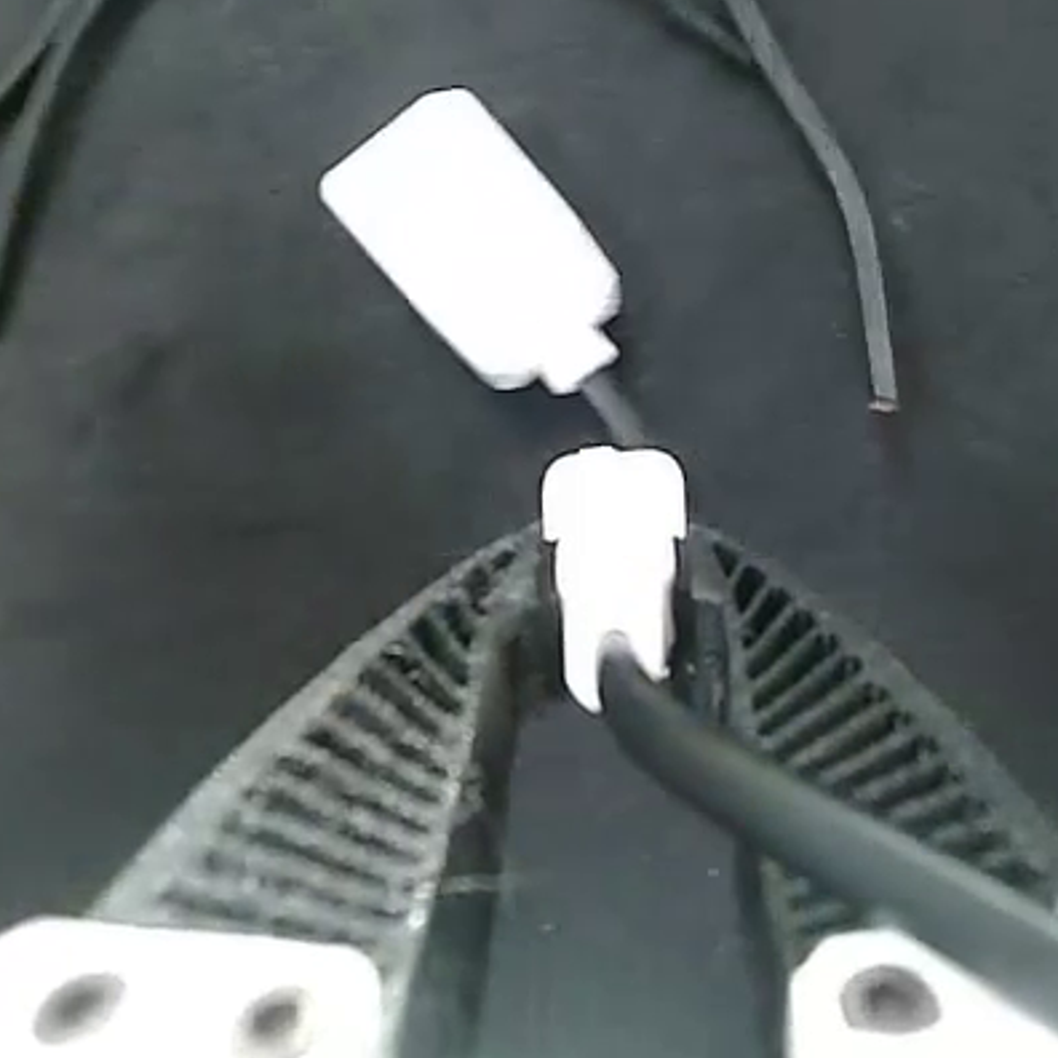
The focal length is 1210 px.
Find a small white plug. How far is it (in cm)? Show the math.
Position in the image: (444, 199)
Opposite edges: (383, 130), (589, 372)
Apparent size = sqrt((589 - 383)**2 + (372 - 130)**2) = 318 px
Actual size ~ 5.7 cm
Depth = focal length * actual size / apparent size = 1210 * 5.7 / 318 = 21.7 cm
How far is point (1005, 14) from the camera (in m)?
0.243
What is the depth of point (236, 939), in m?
0.077
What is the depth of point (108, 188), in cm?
23.6
